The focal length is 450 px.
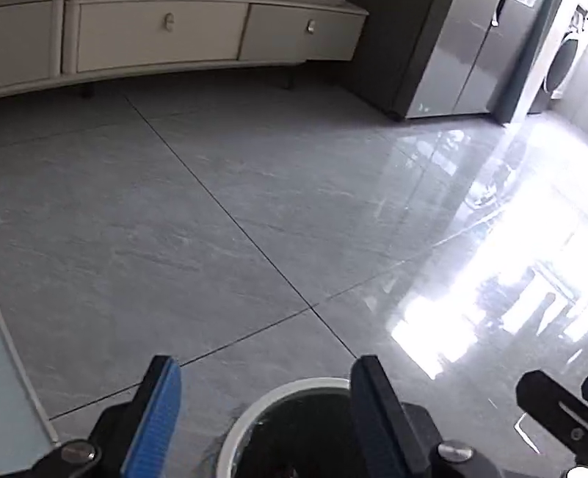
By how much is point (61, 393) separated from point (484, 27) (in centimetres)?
201.1

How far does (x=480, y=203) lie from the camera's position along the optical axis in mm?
1527

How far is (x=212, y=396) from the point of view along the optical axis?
708 millimetres

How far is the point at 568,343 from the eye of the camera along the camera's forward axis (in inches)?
43.60

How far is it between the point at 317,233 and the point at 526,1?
1715 millimetres

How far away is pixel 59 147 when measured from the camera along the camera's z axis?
3.505 feet

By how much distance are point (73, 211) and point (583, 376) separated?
4.502 feet

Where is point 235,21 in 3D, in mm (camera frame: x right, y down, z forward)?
(-184, -714, 1350)

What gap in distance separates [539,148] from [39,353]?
2.618 metres

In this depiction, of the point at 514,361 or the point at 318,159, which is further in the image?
the point at 318,159

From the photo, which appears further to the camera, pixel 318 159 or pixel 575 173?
pixel 575 173

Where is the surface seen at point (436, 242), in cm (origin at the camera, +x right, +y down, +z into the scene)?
(40.9, 0.9, 125.0)

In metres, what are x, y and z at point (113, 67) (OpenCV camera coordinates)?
(-0.528, -0.512, 1.193)

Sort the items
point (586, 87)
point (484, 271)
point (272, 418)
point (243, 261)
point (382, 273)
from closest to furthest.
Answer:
point (272, 418) → point (243, 261) → point (382, 273) → point (484, 271) → point (586, 87)

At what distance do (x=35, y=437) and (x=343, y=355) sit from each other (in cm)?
73.5

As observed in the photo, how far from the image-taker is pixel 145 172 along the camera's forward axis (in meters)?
1.093

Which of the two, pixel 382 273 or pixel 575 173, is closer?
pixel 382 273

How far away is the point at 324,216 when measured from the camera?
3.856ft

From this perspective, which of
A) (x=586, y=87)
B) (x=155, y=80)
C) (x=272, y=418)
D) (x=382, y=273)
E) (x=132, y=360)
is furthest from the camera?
(x=586, y=87)

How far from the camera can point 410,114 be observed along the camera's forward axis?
1786mm

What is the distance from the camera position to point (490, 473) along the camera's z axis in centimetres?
6.8

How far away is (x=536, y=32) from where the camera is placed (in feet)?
6.694

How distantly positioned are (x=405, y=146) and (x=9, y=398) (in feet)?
5.420
